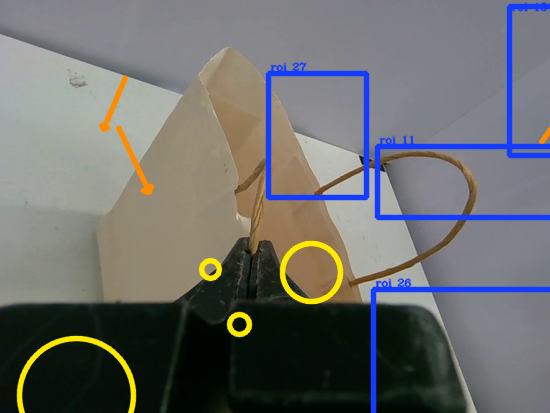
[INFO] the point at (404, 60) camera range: 0.723 meters
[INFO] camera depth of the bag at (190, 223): 0.236 meters
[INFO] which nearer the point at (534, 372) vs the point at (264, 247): the point at (264, 247)
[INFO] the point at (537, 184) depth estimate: 0.765 meters
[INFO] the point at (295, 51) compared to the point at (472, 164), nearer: the point at (295, 51)
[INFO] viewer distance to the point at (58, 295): 0.400 meters
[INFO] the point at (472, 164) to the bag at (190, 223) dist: 0.870 meters
